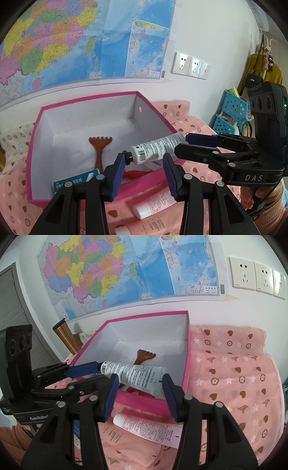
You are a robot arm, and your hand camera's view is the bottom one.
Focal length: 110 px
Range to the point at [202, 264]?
18.5cm.
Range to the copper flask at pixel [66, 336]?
47.5cm.
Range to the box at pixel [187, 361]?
15.7cm.
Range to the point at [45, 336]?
105.1cm.
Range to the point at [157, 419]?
19.8cm.
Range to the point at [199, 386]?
21.7cm.
